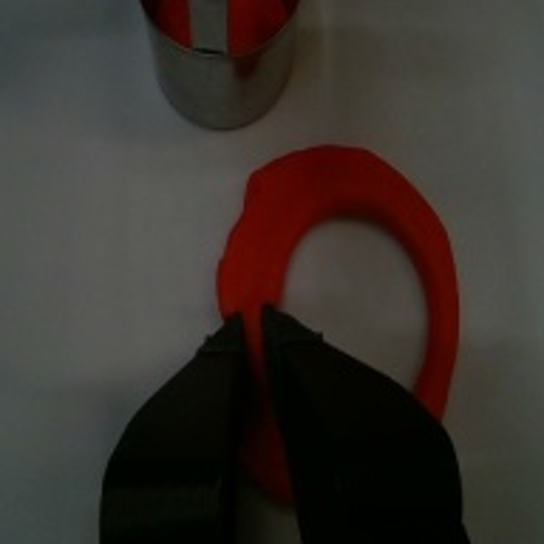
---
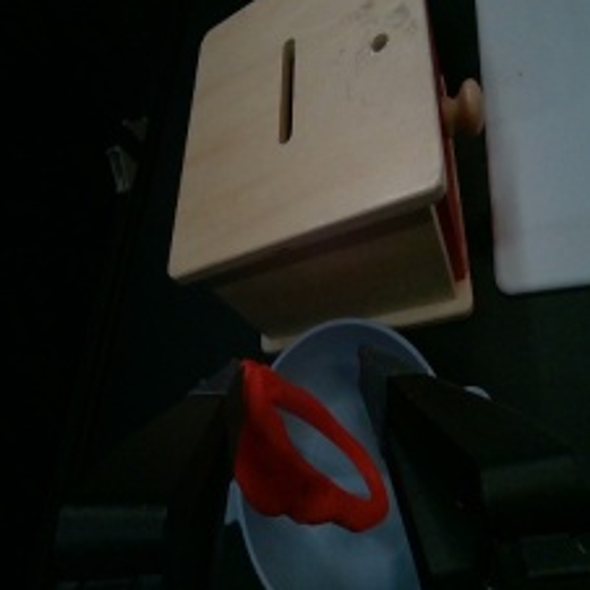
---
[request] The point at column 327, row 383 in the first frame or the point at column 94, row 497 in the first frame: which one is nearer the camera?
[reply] the point at column 327, row 383 in the first frame
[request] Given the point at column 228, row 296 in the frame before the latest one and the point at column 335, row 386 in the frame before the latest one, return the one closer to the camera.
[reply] the point at column 335, row 386 in the frame before the latest one
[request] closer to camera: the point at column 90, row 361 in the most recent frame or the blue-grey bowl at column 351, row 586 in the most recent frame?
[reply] the blue-grey bowl at column 351, row 586 in the most recent frame
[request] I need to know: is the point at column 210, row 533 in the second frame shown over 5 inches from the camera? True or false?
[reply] false
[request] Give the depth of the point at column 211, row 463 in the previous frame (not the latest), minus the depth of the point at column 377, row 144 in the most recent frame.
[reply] -5.7 inches
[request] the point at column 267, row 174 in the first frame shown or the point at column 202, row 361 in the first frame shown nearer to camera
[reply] the point at column 202, row 361 in the first frame shown
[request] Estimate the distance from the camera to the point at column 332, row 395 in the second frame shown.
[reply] 11.9 inches
